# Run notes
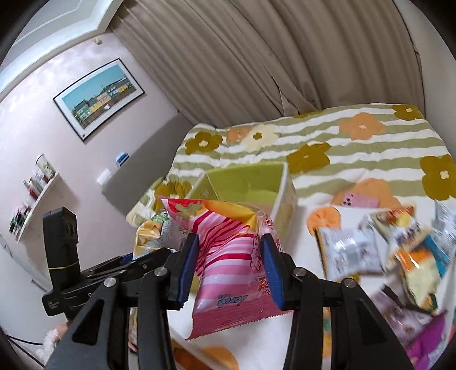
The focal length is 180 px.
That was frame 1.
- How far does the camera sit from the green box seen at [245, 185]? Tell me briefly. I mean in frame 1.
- Estimated at 46.1 centimeters.
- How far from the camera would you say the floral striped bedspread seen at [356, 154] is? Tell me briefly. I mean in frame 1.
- 59.7 centimeters from the camera.
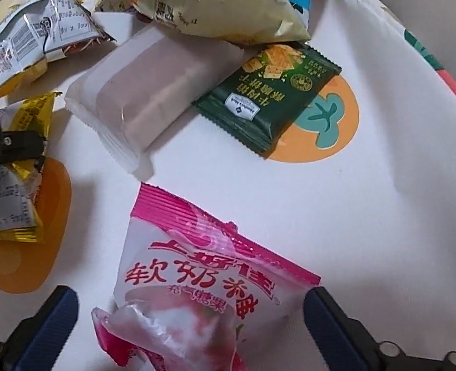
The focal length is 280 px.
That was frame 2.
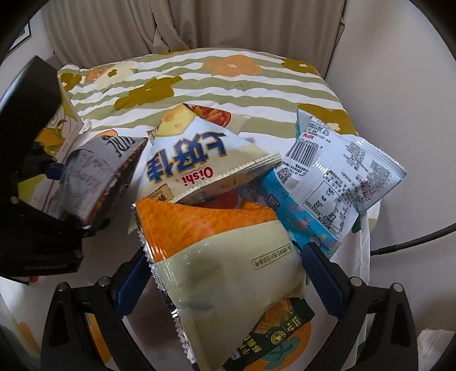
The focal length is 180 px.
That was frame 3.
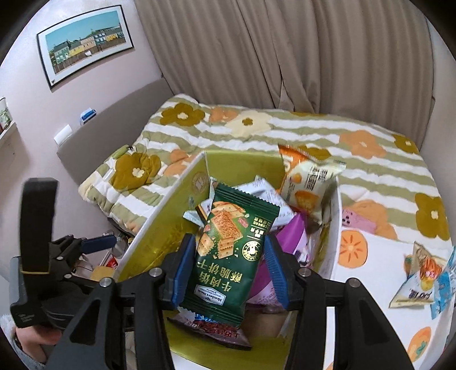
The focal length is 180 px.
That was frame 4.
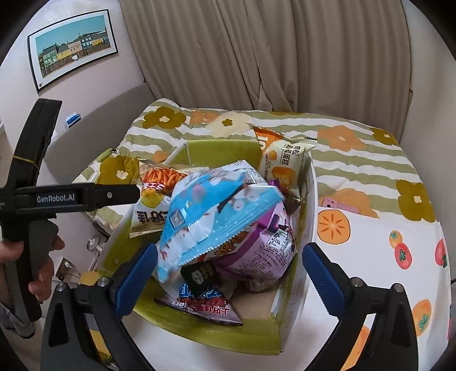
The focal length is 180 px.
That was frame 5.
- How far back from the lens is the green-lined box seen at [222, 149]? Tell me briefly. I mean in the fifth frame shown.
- It's about 35.2 centimeters away.
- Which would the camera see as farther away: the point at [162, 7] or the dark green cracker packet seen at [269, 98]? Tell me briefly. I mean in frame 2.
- Farther: the dark green cracker packet seen at [269, 98]
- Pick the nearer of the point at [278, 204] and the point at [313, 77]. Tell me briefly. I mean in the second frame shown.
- The point at [278, 204] sits closer.
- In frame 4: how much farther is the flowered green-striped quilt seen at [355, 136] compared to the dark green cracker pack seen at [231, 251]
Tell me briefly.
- It's 60.1 centimeters farther away.
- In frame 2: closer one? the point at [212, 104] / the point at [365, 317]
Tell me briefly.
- the point at [365, 317]
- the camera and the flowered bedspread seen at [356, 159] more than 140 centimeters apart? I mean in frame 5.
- No
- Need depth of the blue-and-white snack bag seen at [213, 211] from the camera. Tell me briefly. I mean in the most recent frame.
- Roughly 14.3 centimeters from the viewpoint.
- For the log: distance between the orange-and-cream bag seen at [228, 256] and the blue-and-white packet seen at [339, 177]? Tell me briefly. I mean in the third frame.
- About 8.6 centimeters, straight-line.
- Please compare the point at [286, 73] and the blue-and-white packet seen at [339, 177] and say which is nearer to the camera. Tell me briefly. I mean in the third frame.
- It looks like the blue-and-white packet seen at [339, 177] is nearer.
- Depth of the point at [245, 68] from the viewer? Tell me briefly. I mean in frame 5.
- Around 98.0 centimeters.
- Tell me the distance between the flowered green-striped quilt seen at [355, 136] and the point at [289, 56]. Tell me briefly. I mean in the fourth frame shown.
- It comes to 62.2 centimeters.
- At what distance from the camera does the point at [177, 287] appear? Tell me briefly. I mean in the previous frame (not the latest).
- The depth is 7.2 centimeters.
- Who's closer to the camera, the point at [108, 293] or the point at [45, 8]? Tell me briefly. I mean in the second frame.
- That's the point at [108, 293].
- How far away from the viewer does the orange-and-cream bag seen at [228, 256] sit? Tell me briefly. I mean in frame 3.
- The depth is 8.1 centimeters.
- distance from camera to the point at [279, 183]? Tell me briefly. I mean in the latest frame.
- Estimated at 25.0 centimeters.
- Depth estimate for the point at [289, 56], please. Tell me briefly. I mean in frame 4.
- Somewhere near 77.9 centimeters.
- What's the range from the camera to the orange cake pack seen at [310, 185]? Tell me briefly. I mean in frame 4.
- 21.1 centimeters, roughly.
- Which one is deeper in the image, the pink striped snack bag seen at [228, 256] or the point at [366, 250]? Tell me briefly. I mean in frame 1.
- The more distant is the point at [366, 250].
